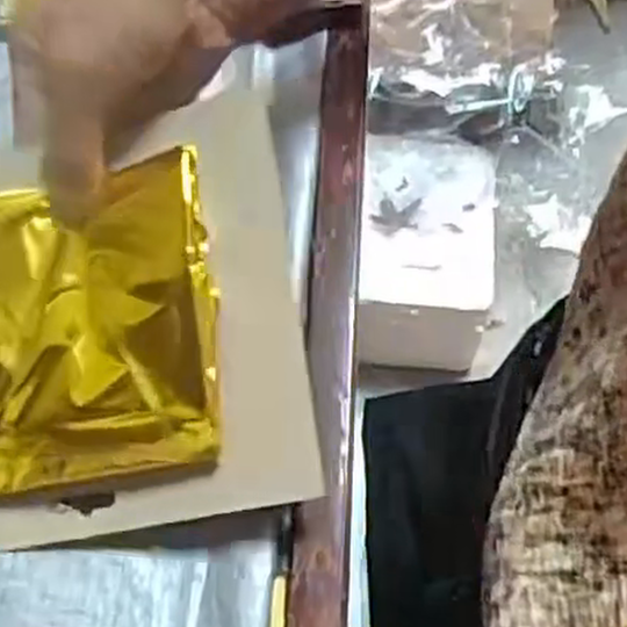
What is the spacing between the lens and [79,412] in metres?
0.354

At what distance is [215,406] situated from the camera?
33.9cm

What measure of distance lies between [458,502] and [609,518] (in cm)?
27.7

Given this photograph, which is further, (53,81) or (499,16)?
(499,16)

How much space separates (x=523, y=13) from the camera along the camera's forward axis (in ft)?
3.598

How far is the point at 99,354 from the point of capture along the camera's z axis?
35.6cm

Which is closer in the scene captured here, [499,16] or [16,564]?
[16,564]

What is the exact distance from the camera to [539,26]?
3.600 feet

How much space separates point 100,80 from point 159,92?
2.4 cm

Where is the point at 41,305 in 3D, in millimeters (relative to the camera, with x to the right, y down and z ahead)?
(-112, -3, 373)

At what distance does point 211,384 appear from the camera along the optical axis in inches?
13.40

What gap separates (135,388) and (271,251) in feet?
0.252

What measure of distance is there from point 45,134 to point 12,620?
7.66 inches

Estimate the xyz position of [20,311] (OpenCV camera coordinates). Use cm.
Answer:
(-12.0, -0.1, 37.3)

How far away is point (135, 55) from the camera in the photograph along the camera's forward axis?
0.363m

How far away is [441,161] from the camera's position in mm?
1090

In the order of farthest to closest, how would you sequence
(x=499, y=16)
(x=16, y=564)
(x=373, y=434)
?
(x=499, y=16) > (x=373, y=434) > (x=16, y=564)

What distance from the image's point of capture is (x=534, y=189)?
1.302m

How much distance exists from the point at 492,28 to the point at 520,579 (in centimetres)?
89.5

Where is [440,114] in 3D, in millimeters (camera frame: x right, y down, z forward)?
(149, -234, 1083)

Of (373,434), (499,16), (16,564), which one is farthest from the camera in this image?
(499,16)

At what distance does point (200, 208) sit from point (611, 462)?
7.03 inches
